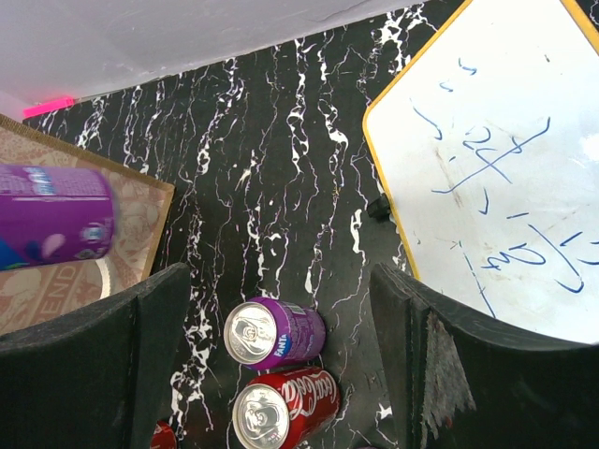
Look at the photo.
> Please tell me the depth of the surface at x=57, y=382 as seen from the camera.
61 mm
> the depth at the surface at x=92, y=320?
83 mm
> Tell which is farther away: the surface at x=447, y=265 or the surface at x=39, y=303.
the surface at x=39, y=303
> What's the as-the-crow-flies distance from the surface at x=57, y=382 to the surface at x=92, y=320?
23 mm
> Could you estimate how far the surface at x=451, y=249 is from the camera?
329 mm
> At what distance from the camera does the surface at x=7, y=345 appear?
64 mm
